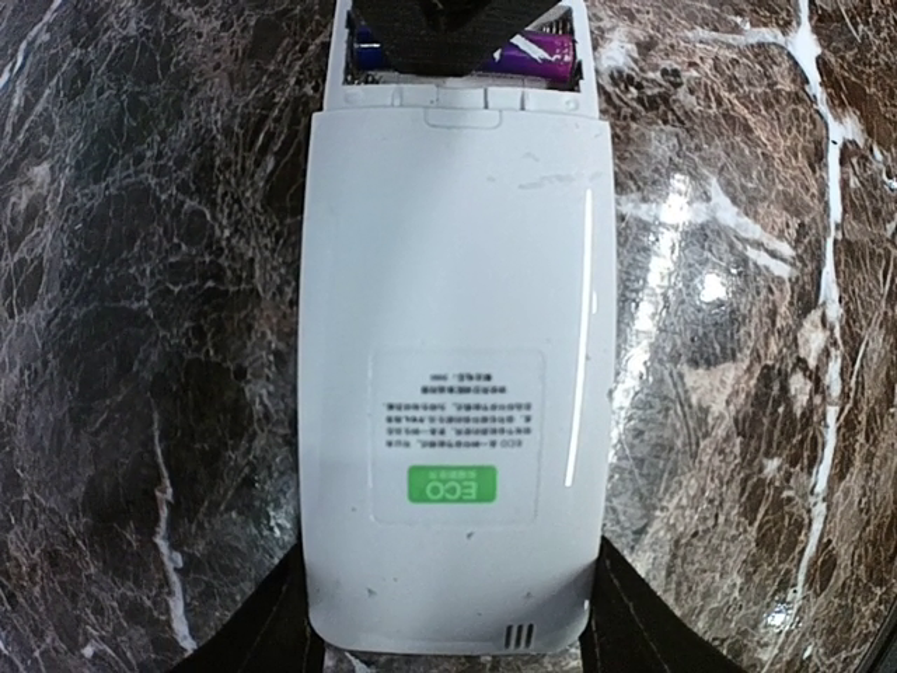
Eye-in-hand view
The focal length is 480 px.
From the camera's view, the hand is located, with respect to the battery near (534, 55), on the left.
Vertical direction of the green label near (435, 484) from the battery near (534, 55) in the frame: down
